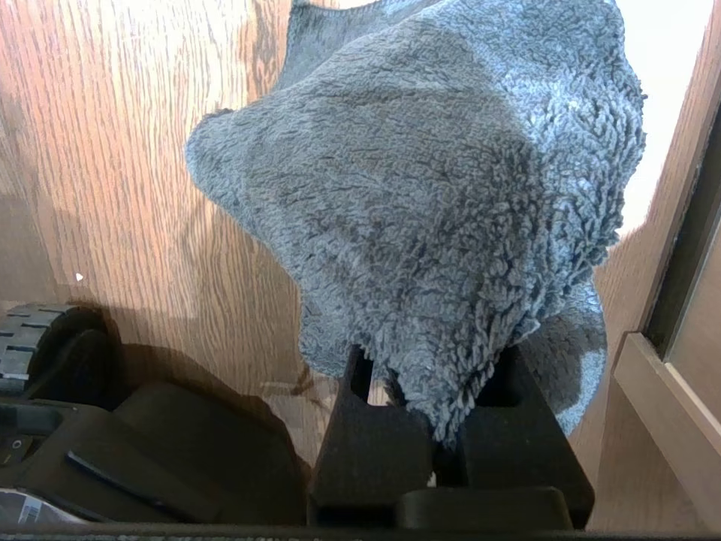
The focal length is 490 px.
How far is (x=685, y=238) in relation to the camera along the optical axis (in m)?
0.417

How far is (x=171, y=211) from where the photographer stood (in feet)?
1.578

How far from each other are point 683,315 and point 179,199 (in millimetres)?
479

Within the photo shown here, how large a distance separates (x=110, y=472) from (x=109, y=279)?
23.9 centimetres

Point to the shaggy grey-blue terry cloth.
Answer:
(426, 195)

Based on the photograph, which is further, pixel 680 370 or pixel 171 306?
pixel 171 306

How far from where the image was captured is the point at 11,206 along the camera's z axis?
19.32 inches

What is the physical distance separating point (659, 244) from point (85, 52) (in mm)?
534

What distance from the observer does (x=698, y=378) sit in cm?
39.7

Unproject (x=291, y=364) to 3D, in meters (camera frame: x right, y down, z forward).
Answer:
(-0.076, 0.105, 0.549)

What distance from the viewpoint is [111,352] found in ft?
1.784

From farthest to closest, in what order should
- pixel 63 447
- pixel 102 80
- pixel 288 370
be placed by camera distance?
pixel 288 370 > pixel 102 80 > pixel 63 447

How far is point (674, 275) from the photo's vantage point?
43.0 cm

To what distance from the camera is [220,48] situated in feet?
1.358

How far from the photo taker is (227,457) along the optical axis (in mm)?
490

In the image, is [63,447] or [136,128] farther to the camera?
[136,128]

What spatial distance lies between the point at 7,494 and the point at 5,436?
0.076 m

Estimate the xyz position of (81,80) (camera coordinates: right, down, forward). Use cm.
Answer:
(-24.2, -16.6, 43.4)
